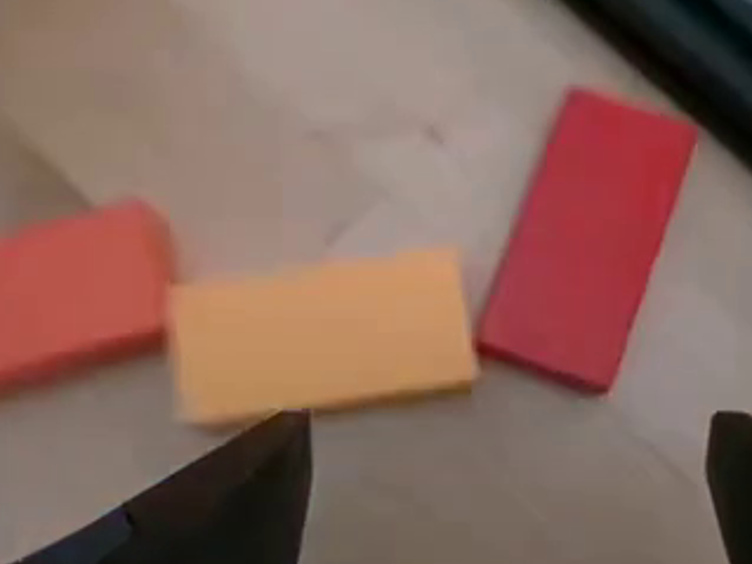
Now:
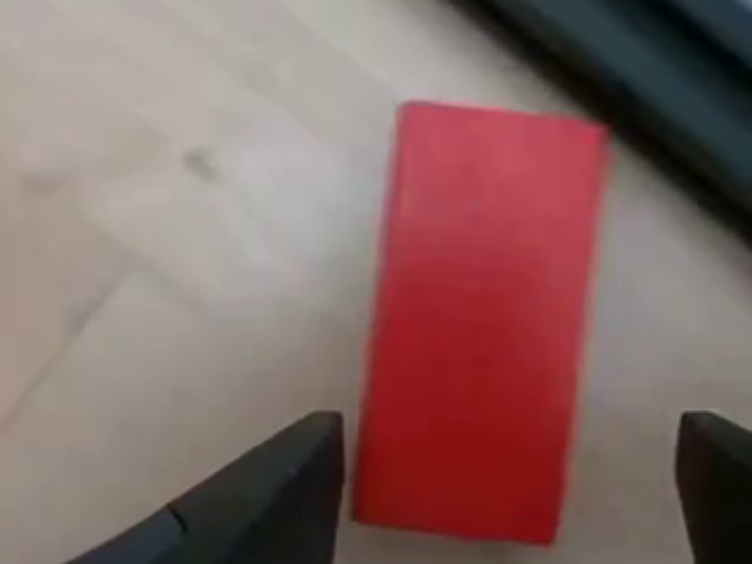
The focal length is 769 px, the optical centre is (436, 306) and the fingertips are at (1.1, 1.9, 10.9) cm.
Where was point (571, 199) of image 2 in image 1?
[667, 170]
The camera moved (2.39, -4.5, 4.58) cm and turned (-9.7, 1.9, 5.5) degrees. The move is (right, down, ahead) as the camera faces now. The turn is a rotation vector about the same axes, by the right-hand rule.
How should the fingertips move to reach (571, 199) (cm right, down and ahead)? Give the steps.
Match in image 1: (667, 170)
Lens distortion: small
With the camera's turn undone = (667, 170) rotated by (9.7, -1.9, -5.5) degrees = (629, 11)
Disparity in y = 11 − 199 = -188 px
Pixels from centre = 11 − 306 = -295 px
Depth = (focal length × move down − pixels from centre × move ahead) / disparity = (769 × (-4.5) − (-295) × 4.58) / (-188) = (-3460.5 − (-1351.1)) / (-188) = -2109.4 / (-188) = 11.2 cm
Right of the camera = (x − centre x) × depth / focal length = (571 − 436) × 11.2 / 769 = 2.0 cm
Down from the camera = (y − centre y) × depth / focal length = (199 − 306) × 11.2 / 769 = -1.6 cm
From the fingertips = (right, down, depth) − fingertips = (2.0, -1.6, 11.2) − (1.1, 1.9, 10.9) = (0.9, -3.5, 0.3) cm
Between the fingers? no
